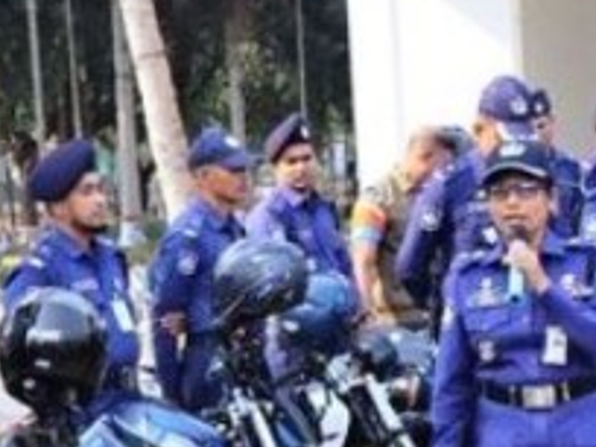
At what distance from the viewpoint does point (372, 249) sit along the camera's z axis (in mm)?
8905

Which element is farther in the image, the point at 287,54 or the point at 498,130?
the point at 287,54

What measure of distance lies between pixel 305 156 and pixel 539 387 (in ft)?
10.2

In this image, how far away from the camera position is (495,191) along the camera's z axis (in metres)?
5.20

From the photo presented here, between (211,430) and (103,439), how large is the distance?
2.83 feet

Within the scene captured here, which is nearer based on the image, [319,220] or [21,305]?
[21,305]

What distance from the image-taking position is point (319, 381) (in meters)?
6.81

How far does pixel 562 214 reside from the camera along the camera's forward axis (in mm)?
7404

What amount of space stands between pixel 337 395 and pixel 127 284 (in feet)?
2.62

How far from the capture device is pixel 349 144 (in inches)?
2104

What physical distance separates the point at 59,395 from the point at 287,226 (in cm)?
293

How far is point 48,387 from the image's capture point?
5.12m

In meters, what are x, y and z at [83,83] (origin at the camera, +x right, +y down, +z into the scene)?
(-4.56, -2.98, 44.85)

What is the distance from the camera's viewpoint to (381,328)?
7688 mm

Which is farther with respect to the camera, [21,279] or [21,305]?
[21,279]

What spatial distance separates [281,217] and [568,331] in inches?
117

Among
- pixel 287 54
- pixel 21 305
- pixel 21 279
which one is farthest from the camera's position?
pixel 287 54

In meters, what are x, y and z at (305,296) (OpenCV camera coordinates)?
(0.02, 0.23, 6.49)

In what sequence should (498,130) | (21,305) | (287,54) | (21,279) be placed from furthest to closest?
(287,54) → (498,130) → (21,279) → (21,305)

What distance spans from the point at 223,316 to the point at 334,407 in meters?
0.90

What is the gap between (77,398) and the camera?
17.0 ft

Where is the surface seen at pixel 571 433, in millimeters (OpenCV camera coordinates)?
(687, 529, 5145)

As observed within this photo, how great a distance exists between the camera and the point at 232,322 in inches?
244
